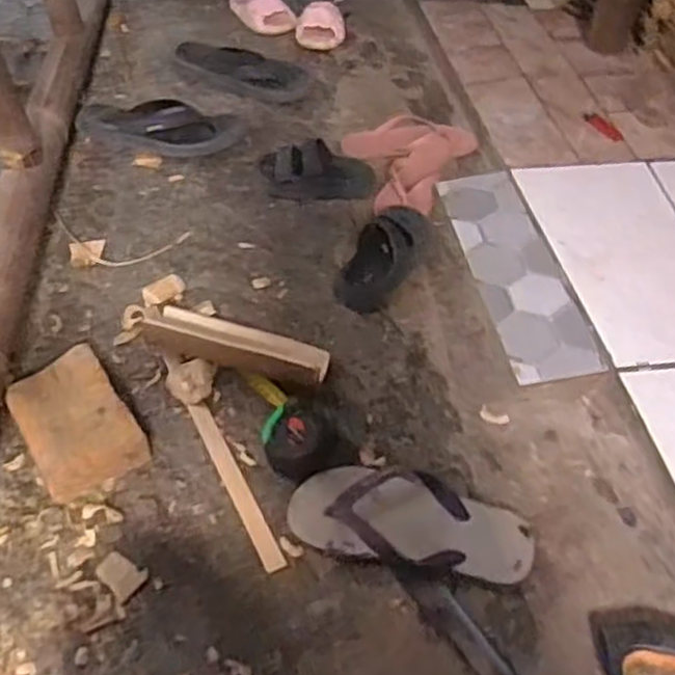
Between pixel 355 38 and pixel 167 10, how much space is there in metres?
0.40

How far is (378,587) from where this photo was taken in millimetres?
872

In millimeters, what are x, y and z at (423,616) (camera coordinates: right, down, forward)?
(84, 269, 858)

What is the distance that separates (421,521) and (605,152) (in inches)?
28.04

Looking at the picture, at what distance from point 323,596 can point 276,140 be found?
72.8 cm

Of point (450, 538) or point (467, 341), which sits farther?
point (467, 341)

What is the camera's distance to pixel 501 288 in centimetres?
108.5

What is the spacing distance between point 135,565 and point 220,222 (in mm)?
506

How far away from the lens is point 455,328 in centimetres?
105.7

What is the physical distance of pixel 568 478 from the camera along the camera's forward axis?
3.074 feet

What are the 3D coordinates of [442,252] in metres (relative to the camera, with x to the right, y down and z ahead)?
(0.151, -0.127, 1.124)

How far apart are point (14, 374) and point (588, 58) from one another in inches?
44.79

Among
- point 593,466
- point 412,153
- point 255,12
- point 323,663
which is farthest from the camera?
point 255,12

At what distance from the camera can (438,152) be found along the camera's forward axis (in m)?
1.24

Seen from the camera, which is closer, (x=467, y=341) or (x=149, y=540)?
(x=149, y=540)

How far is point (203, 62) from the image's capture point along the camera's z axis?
53.11 inches

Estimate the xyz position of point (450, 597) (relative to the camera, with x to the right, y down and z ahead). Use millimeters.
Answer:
(113, 253, 864)

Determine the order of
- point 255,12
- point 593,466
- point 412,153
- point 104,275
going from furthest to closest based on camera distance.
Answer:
1. point 255,12
2. point 412,153
3. point 104,275
4. point 593,466

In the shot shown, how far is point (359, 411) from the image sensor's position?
3.279 feet

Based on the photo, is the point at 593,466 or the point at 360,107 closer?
the point at 593,466

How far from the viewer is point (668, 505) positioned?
92.6 cm

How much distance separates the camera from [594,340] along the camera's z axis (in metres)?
1.02

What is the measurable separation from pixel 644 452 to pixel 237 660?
1.644 feet
